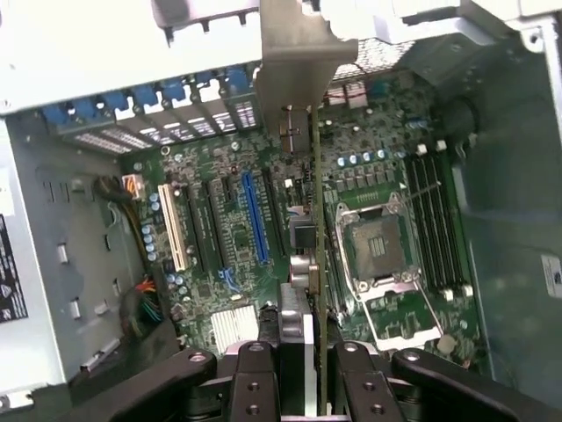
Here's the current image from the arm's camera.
### What's the depth of the empty CPU socket in this frame?
13.8 in

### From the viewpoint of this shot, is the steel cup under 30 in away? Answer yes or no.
no steel cup in view

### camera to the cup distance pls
not in the image

### Could you estimate how far the spot at pixel (365, 32) is from the camera?
7.8 in

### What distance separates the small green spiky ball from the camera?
not found

